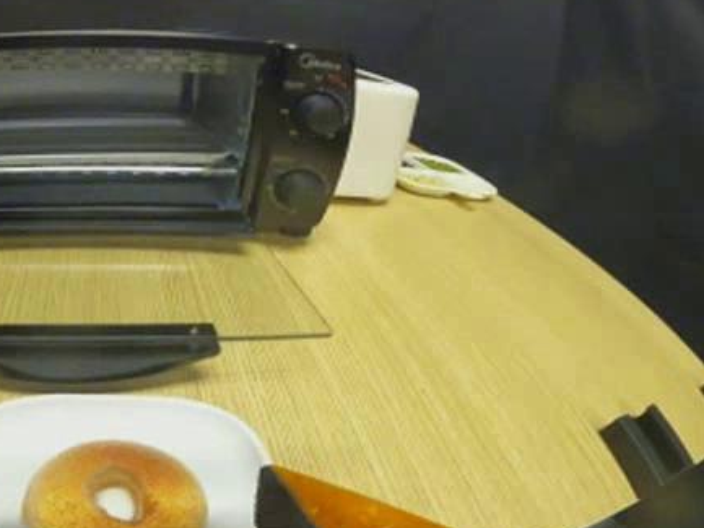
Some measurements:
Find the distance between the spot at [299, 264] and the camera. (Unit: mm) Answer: 427 millimetres
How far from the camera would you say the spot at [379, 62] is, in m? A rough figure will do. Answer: 0.92 metres
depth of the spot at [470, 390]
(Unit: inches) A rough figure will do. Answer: 13 inches
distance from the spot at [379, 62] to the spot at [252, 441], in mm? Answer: 868 millimetres
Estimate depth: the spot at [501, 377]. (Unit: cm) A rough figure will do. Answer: 35 centimetres
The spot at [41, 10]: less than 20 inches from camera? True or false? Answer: false
